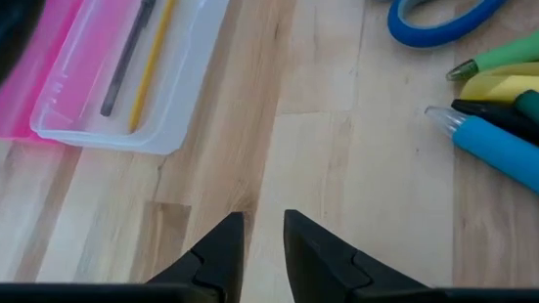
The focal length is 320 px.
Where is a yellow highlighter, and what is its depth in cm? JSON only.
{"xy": [498, 85], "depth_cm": 12.6}
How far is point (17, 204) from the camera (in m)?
0.290
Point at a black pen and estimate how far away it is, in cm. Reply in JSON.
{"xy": [137, 30], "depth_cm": 27.8}
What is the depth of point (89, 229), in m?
0.230
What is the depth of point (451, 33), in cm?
14.3
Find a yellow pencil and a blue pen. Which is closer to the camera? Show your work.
Yellow pencil: pixel (167, 15), depth ~ 26.6 cm
Blue pen: pixel (517, 157), depth ~ 11.4 cm
Compare the depths: 11.4 < 26.6
Closer to the camera: blue pen
